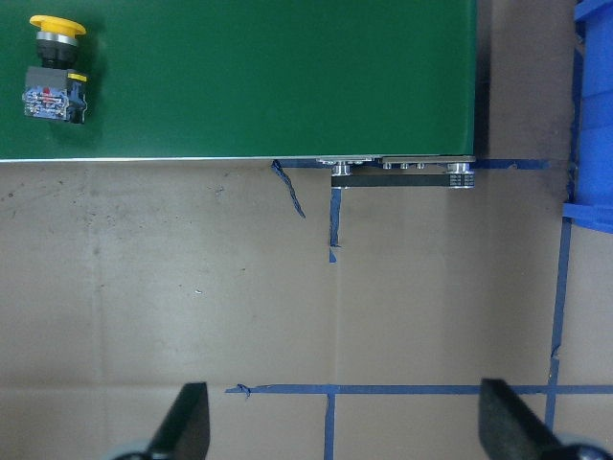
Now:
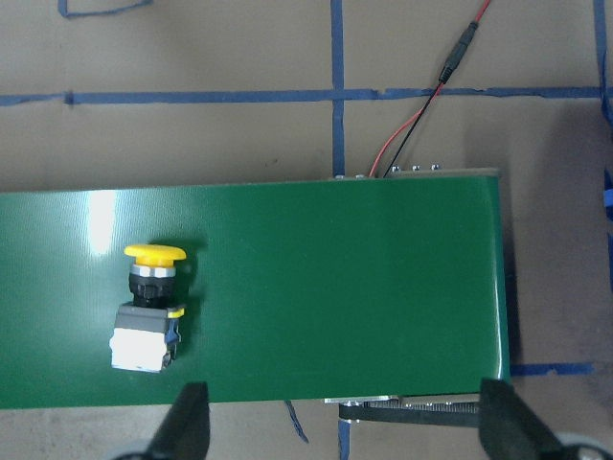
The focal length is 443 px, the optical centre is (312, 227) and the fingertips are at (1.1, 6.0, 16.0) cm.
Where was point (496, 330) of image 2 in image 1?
[465, 107]
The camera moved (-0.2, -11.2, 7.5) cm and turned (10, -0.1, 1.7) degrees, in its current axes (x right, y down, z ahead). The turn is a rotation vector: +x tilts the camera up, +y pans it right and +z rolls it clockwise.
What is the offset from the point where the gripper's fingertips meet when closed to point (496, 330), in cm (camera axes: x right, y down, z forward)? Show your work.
Match in image 1: (465, 107)
Lens distortion: small
Corrected for the turn = (465, 107) rotated by (-10, 0.1, -1.7) degrees = (459, 183)
Shift in y = 183 - 330 = -147 px
Pixels from centre = 183 - 227 = -44 px
Depth = (focal length * move down - pixels from centre * move ahead) / shift = (443 * (-11.2) - (-44) * 7.5) / (-147) = (-4961.6 - (-330)) / (-147) = -4631.6 / (-147) = 31.5 cm
Right of the camera = (x - centre x) * depth / focal length = (496 - 312) * 31.5 / 443 = 13.1 cm
Down from the camera = (y - centre y) * depth / focal length = (330 - 227) * 31.5 / 443 = 7.3 cm
Offset = (right, down, depth) - fingertips = (13.1, 7.3, 31.5) - (1.1, 6.0, 16.0) = (12.0, 1.3, 15.5) cm
Would the fingertips close on that exact spot? no
